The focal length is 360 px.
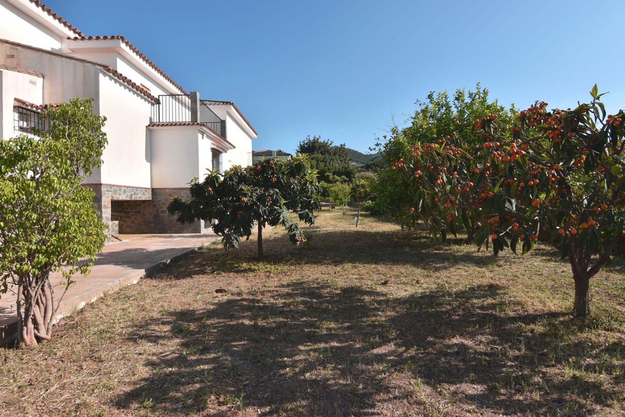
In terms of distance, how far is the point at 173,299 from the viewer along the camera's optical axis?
520 cm

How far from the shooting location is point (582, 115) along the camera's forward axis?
3.56 meters

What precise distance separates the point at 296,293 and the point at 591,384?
11.8ft

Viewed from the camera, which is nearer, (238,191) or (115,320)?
(115,320)

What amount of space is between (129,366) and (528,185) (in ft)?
12.9

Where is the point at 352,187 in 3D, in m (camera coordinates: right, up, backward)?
(2.38, 1.28, -21.38)

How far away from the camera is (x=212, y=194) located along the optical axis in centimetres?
720

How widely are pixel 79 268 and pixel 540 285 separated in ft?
21.2

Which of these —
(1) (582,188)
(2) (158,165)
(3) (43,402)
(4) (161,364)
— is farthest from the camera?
(2) (158,165)

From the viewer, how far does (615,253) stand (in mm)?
7742

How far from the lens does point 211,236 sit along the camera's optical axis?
41.1 feet

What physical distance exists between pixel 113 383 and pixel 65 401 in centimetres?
32

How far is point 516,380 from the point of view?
9.61 ft

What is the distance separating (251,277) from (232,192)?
176 centimetres

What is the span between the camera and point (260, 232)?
8.09m

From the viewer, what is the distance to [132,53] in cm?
1239

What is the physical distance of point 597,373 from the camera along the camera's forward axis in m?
3.00

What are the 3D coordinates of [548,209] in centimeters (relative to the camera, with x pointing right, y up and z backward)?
(218, -1, -329)

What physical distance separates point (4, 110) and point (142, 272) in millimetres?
5479

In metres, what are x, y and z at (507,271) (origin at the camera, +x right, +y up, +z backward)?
(3.75, -1.21, -6.85)

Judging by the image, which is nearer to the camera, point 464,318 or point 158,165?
point 464,318

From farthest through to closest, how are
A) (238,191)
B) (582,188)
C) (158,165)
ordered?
(158,165)
(238,191)
(582,188)

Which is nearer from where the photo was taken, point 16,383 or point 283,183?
point 16,383
